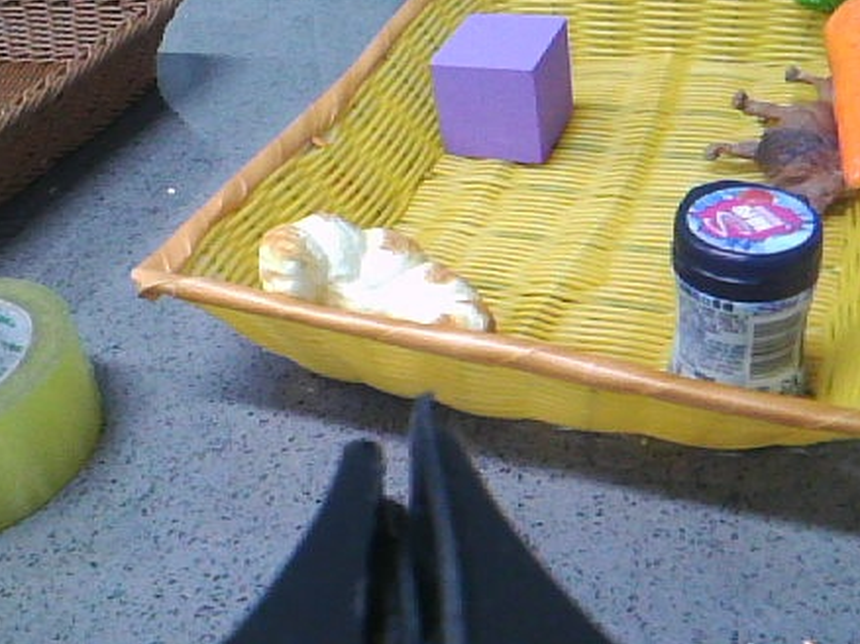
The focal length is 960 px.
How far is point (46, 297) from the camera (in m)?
0.41
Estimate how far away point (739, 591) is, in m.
0.31
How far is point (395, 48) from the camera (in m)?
0.56
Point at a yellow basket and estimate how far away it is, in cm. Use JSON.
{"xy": [560, 240], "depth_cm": 47.4}
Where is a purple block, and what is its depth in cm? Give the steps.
Pixel: (503, 67)
Opposite edges: (502, 14), (502, 158)
Size in the image = 158 - 14 = 144 px
Real size ≈ 8.2 cm
Distance from the camera = focal length × real size / size in the image = 960 × 8.2 / 144 = 54.7 cm
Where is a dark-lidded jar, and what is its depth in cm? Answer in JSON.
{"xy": [743, 238], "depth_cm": 32.1}
